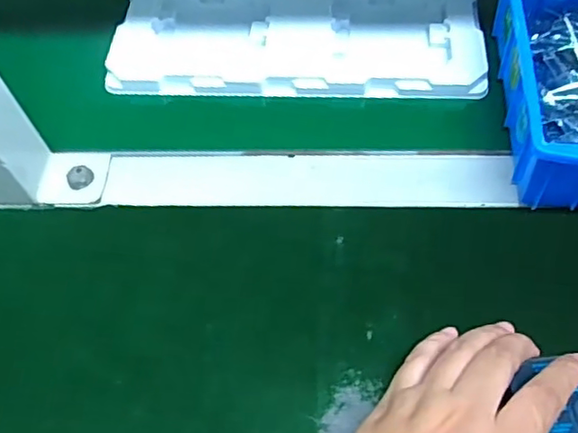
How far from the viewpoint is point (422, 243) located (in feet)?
1.178

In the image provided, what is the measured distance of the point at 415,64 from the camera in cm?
43.2

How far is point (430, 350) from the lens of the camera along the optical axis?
0.301 metres

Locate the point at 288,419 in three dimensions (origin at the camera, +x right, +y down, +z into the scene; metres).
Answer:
(0.000, 0.105, 0.309)

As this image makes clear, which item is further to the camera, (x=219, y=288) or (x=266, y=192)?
(x=266, y=192)

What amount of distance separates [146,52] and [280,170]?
0.482ft

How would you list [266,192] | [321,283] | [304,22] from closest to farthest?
[321,283] < [266,192] < [304,22]

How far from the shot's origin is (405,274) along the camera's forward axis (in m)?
0.347

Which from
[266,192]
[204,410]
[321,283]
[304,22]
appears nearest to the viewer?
[204,410]

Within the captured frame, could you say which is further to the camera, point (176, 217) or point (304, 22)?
point (304, 22)

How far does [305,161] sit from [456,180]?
0.333 ft

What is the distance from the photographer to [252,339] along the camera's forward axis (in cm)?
33.5

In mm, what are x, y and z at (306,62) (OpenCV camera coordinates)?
(14, -113, 437)

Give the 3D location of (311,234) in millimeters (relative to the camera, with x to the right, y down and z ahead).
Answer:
(14, 11, 369)

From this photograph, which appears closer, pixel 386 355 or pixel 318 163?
pixel 386 355

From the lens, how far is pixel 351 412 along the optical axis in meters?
0.308

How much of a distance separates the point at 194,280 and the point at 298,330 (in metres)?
0.069

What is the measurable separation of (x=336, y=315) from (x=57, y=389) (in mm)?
153

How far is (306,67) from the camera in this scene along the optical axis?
434mm

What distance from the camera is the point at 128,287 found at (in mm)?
356

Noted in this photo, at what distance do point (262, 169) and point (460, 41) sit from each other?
0.596 feet

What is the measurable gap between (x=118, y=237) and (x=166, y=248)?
0.031m

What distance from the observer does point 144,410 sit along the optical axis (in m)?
0.317
